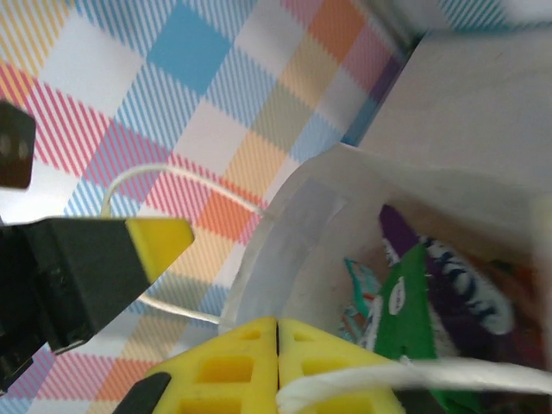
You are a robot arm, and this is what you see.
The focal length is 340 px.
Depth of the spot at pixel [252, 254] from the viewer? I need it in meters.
That's 0.238 m.
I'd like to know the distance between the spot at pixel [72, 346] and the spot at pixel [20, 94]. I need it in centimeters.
34.9 cm or so.
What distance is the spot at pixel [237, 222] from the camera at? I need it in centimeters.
It's about 58.2 cm away.
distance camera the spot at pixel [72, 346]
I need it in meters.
Maybe 0.159 m.
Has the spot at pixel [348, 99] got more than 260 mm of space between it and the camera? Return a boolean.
True
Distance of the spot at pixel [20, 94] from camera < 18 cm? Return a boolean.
False
